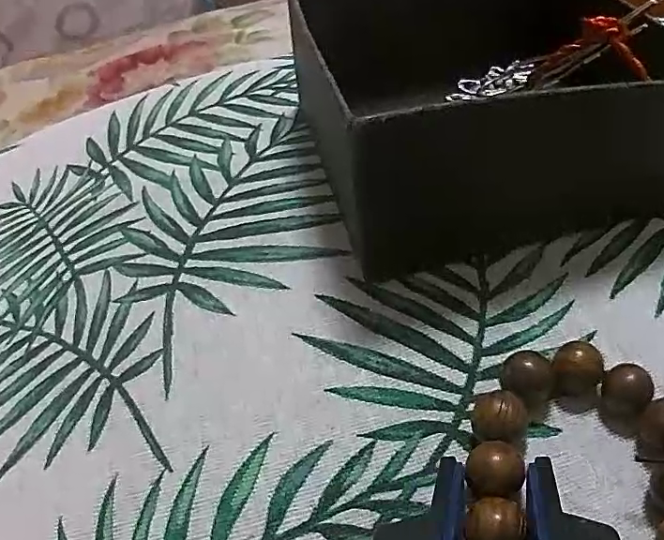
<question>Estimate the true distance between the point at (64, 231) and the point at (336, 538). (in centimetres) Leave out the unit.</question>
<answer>16.8</answer>
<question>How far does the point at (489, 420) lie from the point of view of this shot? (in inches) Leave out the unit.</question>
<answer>5.0</answer>
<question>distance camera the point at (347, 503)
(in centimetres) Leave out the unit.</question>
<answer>12.6</answer>
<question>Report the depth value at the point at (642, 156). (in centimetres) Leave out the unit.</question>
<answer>15.8</answer>
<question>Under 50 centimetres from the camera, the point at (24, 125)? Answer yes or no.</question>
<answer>no</answer>
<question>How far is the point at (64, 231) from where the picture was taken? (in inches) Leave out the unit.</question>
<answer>8.6</answer>
